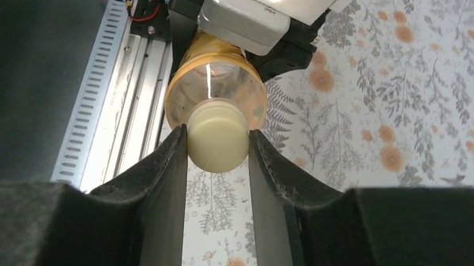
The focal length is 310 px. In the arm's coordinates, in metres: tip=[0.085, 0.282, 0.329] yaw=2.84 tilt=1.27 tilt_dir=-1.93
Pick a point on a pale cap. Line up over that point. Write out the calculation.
Pale cap: pixel (216, 136)
Going straight down, the gripper lands at: (219, 134)
Error right in the image ~ -0.003 m
Error up in the image ~ -0.002 m
Image right, in the arm's axes = (cos(yaw), sin(yaw)) = (cos(2.84), sin(2.84)) = (-0.955, 0.297)
Image up, in the arm's axes = (-sin(yaw), cos(yaw)) = (-0.297, -0.955)
Move = error right * image right + error up * image up = -0.003 * (-0.955, 0.297) + (-0.002) * (-0.297, -0.955) = (0.003, 0.001) m
New position = tip + move = (0.085, 0.282) + (0.003, 0.001) = (0.088, 0.283) m
Distance to move = sqrt(0.003**2 + 0.001**2) = 0.003 m
Already lined up (within 0.02 m)? 0.003 < 0.02, so yes
